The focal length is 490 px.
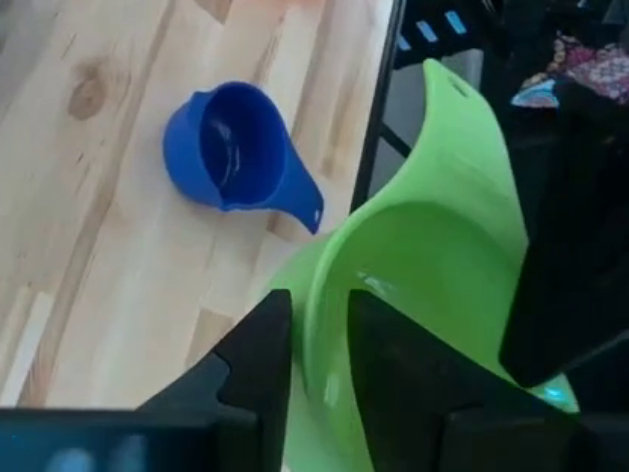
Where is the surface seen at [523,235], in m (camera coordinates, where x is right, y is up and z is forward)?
(0.058, 0.000, 0.141)

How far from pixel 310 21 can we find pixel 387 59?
126 mm

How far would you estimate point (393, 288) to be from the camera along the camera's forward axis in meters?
0.144

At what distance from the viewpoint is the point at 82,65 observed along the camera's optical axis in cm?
26.2

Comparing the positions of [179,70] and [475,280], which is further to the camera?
[179,70]

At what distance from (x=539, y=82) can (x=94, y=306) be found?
260.5 cm

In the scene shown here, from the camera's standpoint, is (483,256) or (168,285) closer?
(483,256)

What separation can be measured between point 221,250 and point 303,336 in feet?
0.794

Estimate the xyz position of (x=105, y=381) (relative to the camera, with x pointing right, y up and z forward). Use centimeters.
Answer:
(-11.9, -8.3, 27.0)

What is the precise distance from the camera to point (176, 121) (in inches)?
11.24

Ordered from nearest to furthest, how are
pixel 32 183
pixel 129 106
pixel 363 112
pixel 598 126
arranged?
pixel 598 126 → pixel 32 183 → pixel 129 106 → pixel 363 112

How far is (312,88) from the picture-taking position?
1.367 ft

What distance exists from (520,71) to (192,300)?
272.2cm

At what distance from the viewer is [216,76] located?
33.6cm

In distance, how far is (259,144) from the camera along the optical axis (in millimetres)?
327

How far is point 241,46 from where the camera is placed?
35.4cm

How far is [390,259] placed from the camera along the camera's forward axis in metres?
0.138

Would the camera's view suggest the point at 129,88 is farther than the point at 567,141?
Yes

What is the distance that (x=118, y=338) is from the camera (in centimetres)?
27.7

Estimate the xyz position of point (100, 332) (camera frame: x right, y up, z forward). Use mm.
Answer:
(-121, -54, 268)

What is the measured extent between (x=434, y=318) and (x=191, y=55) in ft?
0.829

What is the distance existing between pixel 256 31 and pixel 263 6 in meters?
0.023

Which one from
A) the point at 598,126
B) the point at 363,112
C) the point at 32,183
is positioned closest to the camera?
the point at 598,126
